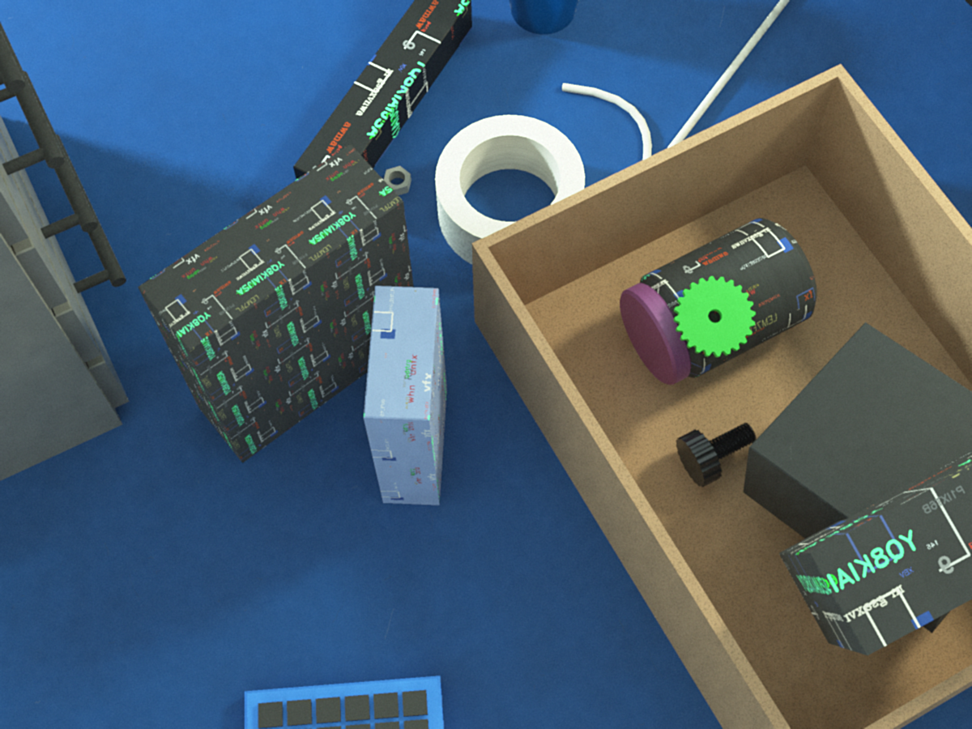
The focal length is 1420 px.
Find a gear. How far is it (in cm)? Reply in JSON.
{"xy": [727, 309], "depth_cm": 96.8}
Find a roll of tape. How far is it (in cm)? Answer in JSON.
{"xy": [496, 154], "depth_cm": 110.0}
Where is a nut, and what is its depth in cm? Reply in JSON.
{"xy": [399, 174], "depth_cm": 111.5}
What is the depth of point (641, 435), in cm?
102.5
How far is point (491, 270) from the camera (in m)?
0.949
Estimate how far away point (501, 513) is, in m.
1.005
